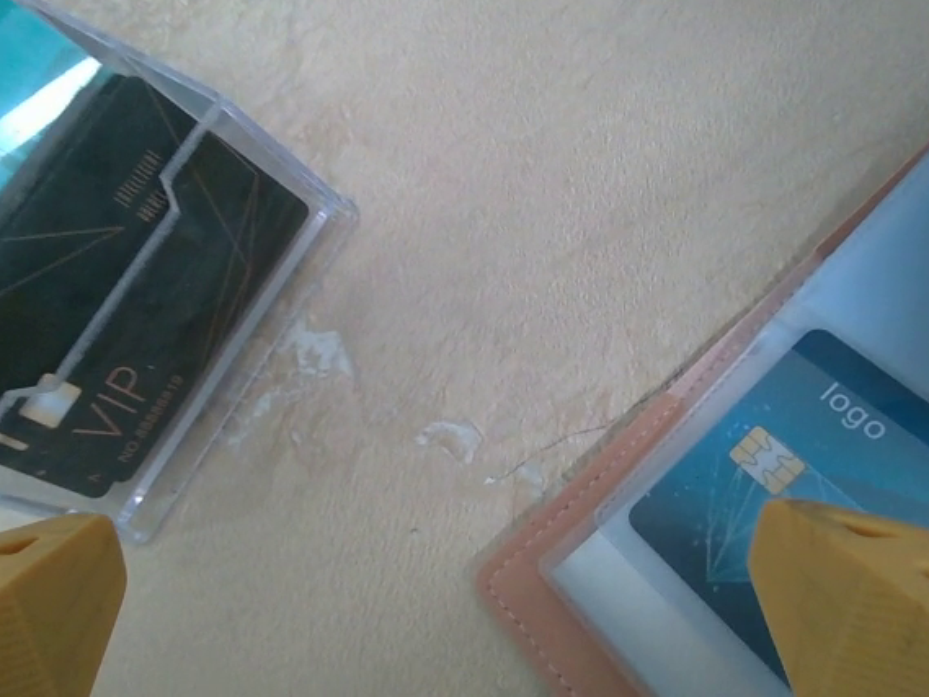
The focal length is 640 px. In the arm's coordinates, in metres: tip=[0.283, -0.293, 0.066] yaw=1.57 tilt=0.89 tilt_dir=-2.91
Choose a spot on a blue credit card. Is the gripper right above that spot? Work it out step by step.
Blue credit card: pixel (828, 428)
Where the gripper would land: (493, 545)
Error right in the image ≈ 0.067 m
Error up in the image ≈ 0.019 m
Image right, in the arm's axes = (cos(yaw), sin(yaw)) = (cos(1.57), sin(1.57)) = (0.001, 1.000)
Image up, in the arm's axes = (-sin(yaw), cos(yaw)) = (-1.000, 0.001)
Move = error right × image right + error up × image up = 0.067 × (0.001, 1.000) + 0.019 × (-1.000, 0.001) = (-0.019, 0.067) m
New position = tip + move = (0.283, -0.293) + (-0.019, 0.067) = (0.264, -0.226) m
Length of the move = √((-0.019)² + 0.067²) = 0.070 m
Lined up (within 0.02 m)? 0.070 ≥ 0.02, so no
